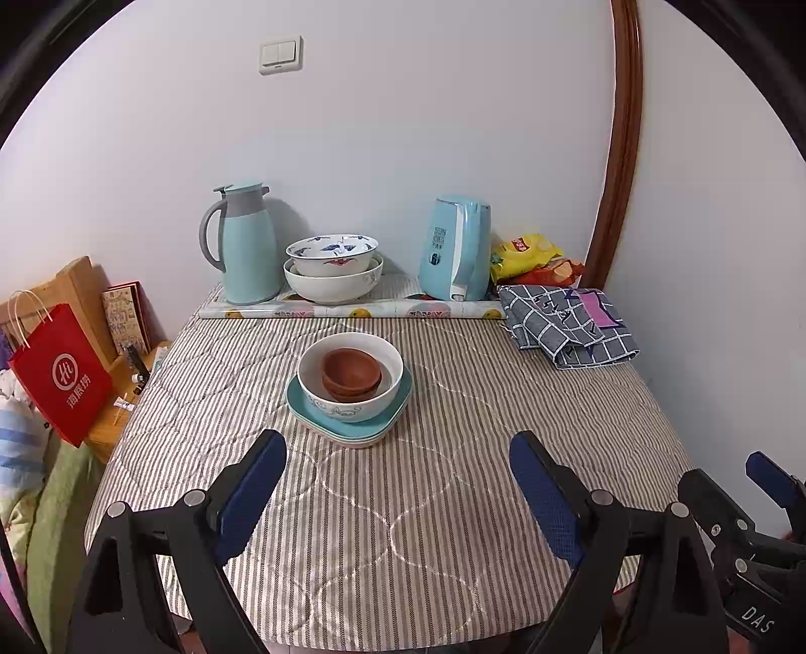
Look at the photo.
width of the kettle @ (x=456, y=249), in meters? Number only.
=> 0.130
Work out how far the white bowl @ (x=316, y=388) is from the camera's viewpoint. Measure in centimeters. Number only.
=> 34.8
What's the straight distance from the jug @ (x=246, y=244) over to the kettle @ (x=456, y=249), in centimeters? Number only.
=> 39.6
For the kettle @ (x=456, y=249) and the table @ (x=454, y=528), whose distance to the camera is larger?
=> kettle
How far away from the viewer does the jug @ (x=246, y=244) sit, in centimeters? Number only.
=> 51.3
